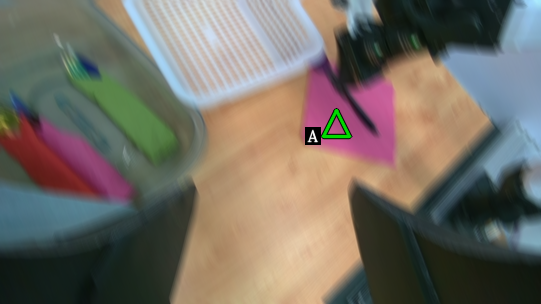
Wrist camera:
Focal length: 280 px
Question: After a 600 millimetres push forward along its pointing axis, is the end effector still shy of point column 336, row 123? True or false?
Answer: false

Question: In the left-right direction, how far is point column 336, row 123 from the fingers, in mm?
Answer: My estimate is 122 millimetres to the right.

